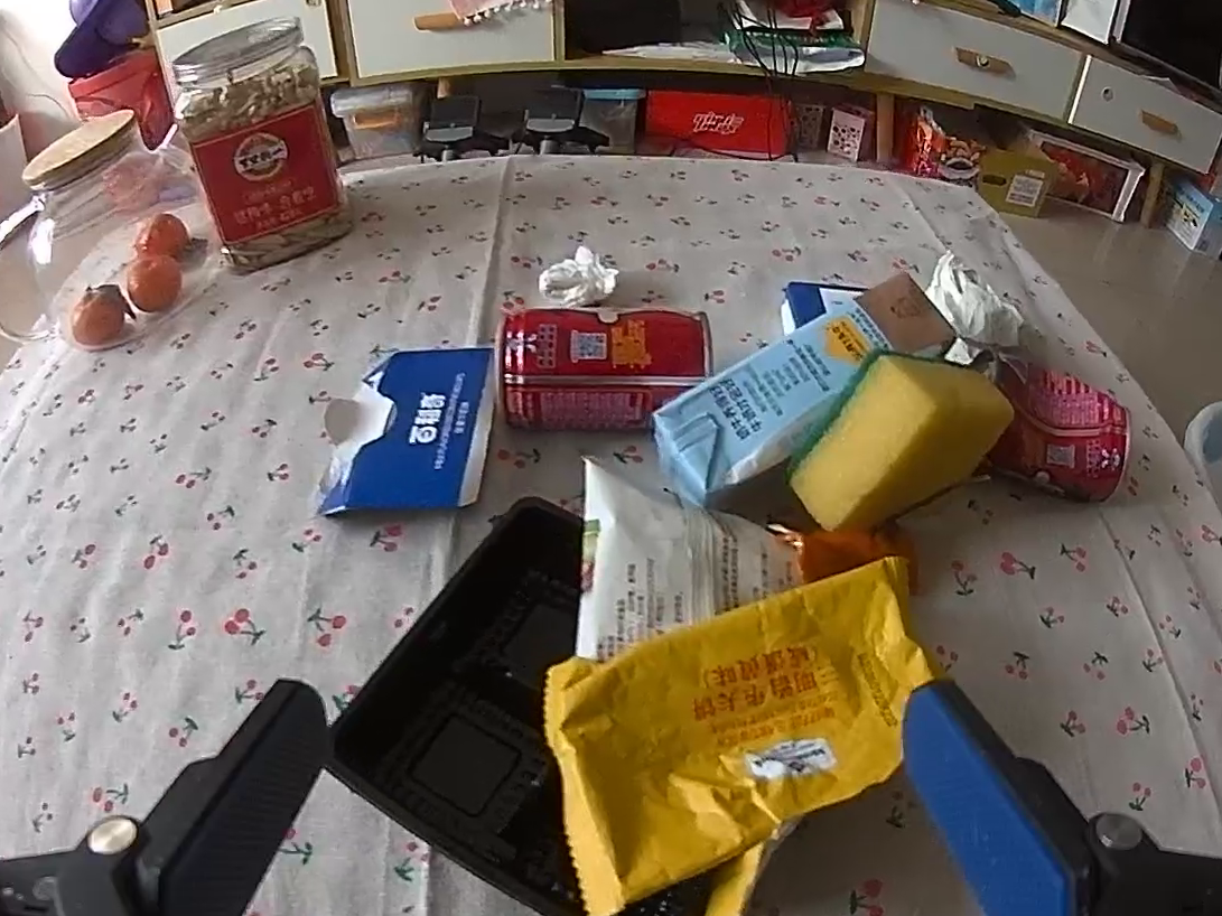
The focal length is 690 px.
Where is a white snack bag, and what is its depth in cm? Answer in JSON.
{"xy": [662, 564], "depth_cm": 20.7}
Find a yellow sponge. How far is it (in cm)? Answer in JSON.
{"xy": [917, 423], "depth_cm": 20.0}
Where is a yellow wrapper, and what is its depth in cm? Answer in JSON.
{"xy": [755, 717], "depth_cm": 17.7}
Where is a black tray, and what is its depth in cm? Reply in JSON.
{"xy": [445, 741], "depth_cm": 20.7}
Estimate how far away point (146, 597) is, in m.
0.239
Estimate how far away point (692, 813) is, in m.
0.155
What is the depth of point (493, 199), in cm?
42.5
